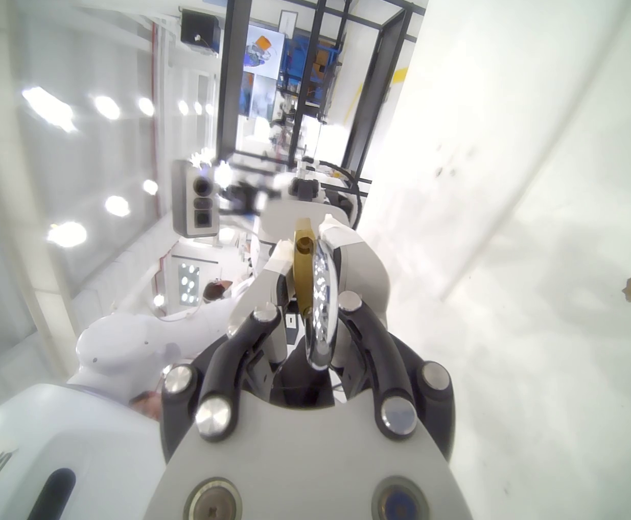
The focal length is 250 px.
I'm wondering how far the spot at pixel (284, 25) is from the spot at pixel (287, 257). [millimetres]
4574 mm
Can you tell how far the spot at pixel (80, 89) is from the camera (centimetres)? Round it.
303 cm
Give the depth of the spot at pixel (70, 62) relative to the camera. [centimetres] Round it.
278 cm
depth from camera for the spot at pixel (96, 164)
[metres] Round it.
3.58 m
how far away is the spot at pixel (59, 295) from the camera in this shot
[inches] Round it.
132 in
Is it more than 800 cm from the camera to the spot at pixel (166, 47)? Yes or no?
No
